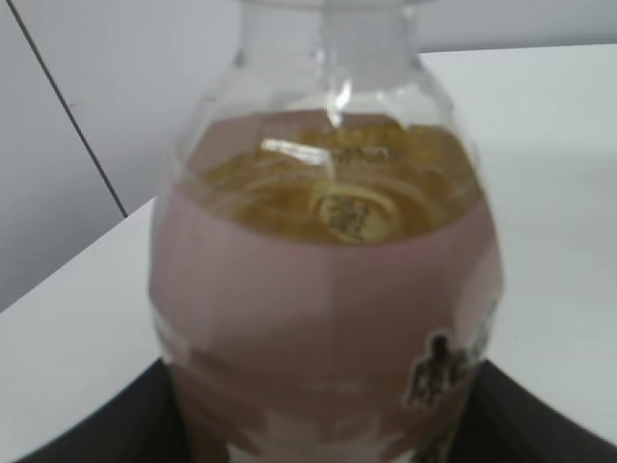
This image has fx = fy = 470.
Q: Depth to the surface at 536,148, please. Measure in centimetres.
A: 39.9 cm
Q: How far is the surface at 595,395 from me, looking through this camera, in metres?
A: 0.219 m
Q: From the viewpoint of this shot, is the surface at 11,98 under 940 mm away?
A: yep
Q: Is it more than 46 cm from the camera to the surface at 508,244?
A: nope
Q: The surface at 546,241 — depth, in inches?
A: 12.1 in
